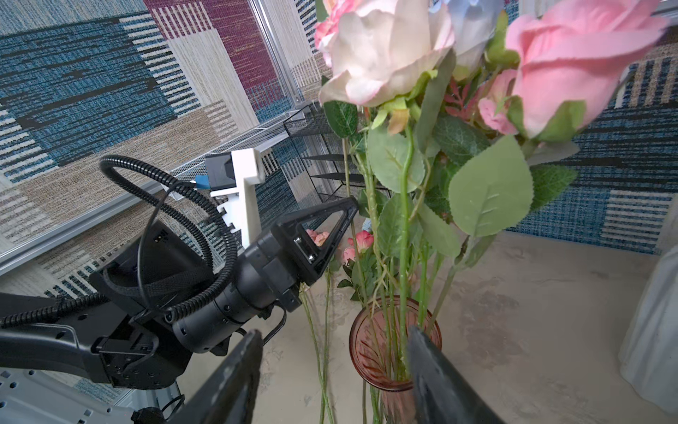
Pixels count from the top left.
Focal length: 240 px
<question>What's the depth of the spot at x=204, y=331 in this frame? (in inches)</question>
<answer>About 9.3 inches.</answer>
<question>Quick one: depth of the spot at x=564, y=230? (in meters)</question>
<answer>About 0.525 meters.</answer>
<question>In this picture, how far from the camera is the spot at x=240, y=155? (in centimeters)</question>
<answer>About 23.3 centimeters.</answer>
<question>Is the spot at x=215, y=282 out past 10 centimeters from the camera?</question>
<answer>Yes.</answer>
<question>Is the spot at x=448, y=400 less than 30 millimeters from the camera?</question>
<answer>No.</answer>
